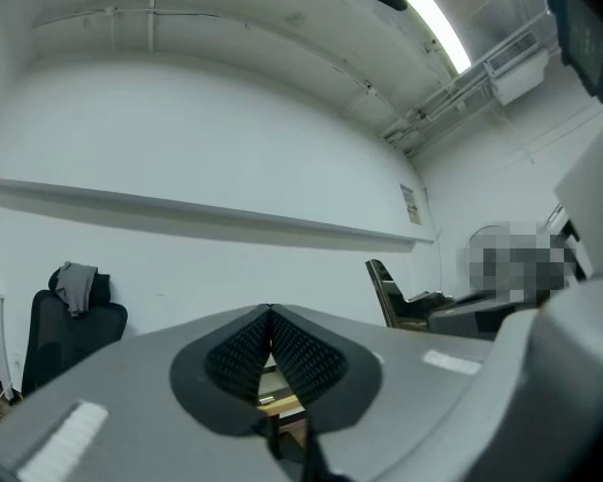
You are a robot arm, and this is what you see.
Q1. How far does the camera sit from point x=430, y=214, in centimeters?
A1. Looks like 282.4 cm.

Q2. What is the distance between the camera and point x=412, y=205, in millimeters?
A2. 2446 mm.

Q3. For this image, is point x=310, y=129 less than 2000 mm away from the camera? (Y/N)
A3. Y.

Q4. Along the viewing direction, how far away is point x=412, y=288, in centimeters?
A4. It's about 217.9 cm away.

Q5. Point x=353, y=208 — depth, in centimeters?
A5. Point x=353, y=208 sits about 154.1 cm away.

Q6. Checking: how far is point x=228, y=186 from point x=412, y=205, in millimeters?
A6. About 2625 mm, straight-line.

